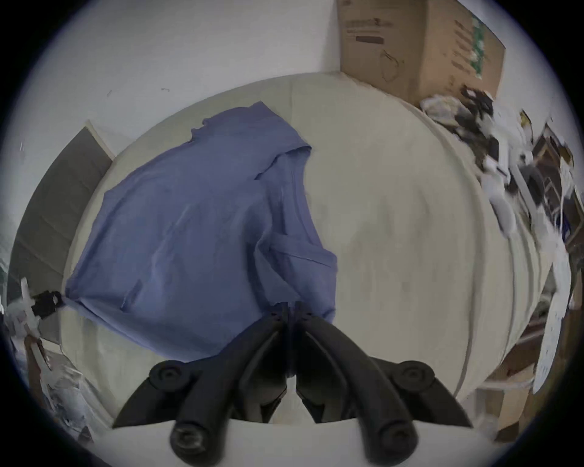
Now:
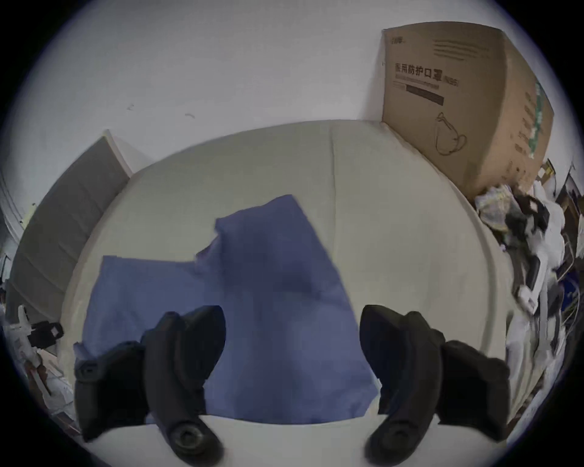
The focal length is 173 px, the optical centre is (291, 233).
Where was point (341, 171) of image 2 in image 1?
[298, 97]
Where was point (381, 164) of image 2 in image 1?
[332, 91]
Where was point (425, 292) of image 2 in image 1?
[373, 141]
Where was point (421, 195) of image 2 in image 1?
[366, 102]
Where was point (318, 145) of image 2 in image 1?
[280, 88]
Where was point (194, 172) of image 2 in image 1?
[177, 126]
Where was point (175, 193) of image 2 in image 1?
[162, 141]
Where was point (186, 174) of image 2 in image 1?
[169, 130]
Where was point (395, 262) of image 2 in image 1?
[342, 128]
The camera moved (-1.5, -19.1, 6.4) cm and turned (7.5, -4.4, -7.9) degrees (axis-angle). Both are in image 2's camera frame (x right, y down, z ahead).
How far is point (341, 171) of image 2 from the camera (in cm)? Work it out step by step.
Same point in image 1: (298, 97)
Lens distortion: too large to triangulate
Depth by eye ~ 38.8 cm
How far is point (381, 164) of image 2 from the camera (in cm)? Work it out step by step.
Same point in image 1: (332, 91)
Lens distortion: too large to triangulate
Depth by eye ~ 39.7 cm
